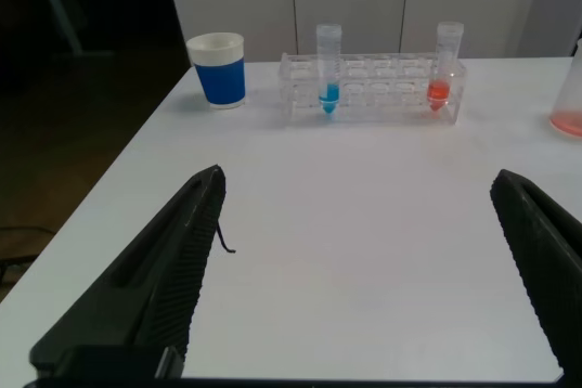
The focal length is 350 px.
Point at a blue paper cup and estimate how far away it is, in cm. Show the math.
Location: (215, 48)
Edges: (214, 33), (216, 107)
Span in the image = sqrt((216 - 214)^2 + (107 - 33)^2) = 74 px
Physical span ≈ 10.7 cm
Distance = focal length * physical span / span in the image = 350 * 10.7 / 74 = 50.6 cm
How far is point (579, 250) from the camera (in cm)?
8.3
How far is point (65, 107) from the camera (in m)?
2.258
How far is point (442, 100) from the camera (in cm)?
46.5
